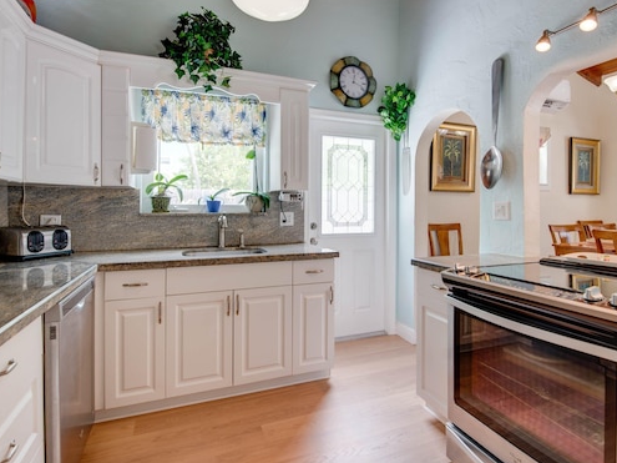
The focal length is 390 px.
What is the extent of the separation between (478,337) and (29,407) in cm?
167

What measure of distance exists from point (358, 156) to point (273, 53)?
45.0 inches

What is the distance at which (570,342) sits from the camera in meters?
1.22

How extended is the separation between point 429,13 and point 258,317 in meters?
2.76

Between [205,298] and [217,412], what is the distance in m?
0.67

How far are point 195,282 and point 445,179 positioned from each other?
2729 millimetres

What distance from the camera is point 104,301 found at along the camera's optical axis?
7.17 ft

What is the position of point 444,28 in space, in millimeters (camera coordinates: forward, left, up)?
(2908, -1055, 1572)

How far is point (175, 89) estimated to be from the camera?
266 cm

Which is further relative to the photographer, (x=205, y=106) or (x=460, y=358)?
(x=205, y=106)

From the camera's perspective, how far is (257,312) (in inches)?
98.3

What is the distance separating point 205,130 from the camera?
2.92 m

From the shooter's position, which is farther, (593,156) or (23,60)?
(593,156)

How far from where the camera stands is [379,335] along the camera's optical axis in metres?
3.68

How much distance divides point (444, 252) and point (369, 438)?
204 cm

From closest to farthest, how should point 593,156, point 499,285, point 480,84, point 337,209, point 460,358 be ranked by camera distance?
point 499,285
point 460,358
point 480,84
point 337,209
point 593,156

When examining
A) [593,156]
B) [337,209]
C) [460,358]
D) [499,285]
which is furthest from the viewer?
[593,156]

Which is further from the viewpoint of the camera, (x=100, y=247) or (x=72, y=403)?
(x=100, y=247)

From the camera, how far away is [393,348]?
3303 millimetres

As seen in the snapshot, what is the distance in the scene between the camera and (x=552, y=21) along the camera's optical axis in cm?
201

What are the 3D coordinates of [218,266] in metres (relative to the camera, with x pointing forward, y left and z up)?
(2.38, 0.53, -0.21)

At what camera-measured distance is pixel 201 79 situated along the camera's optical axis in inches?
106

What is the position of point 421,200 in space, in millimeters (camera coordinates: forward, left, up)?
(3355, -1005, 276)
